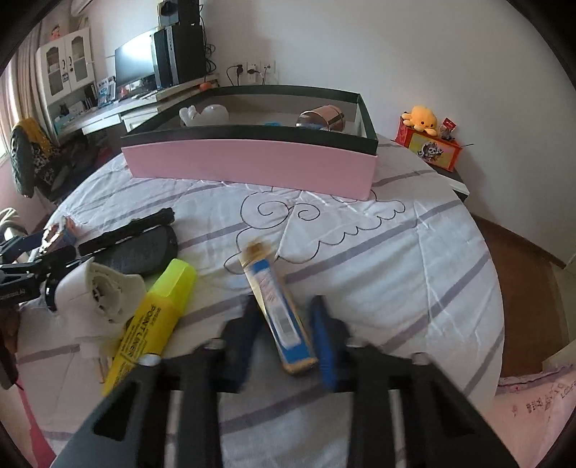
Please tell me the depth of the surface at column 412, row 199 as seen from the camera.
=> roughly 18.8 centimetres
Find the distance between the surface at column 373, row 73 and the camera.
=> roughly 82.1 centimetres
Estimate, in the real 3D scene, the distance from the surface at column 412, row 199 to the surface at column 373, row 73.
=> roughly 111.4 centimetres
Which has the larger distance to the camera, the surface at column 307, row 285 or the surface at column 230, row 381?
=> the surface at column 307, row 285
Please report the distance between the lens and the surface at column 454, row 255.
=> roughly 14.3 centimetres
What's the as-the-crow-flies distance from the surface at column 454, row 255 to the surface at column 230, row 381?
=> roughly 18.2 centimetres
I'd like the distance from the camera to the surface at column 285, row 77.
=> roughly 97.2 centimetres
